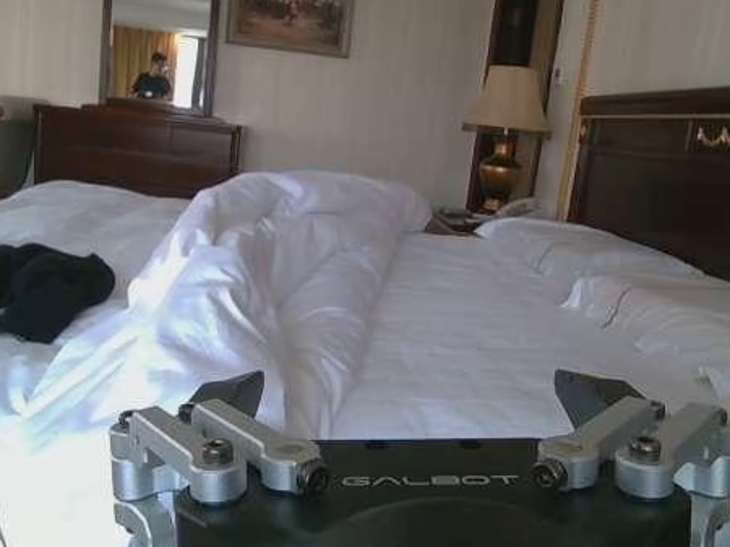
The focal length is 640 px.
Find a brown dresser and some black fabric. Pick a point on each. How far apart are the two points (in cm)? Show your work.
Brown dresser: pixel (158, 151), depth ≈ 370.3 cm
Black fabric: pixel (42, 286), depth ≈ 98.5 cm
Gap across the image ≈ 94.8 cm
Depth gap = 370.3 - 98.5 = 271.8 cm
Distance = √(gap across the image² + depth gap²) = √(94.8² + 271.8²) = 287.9 cm
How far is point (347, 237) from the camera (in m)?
1.230
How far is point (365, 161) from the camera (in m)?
4.345
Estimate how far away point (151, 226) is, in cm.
172.6
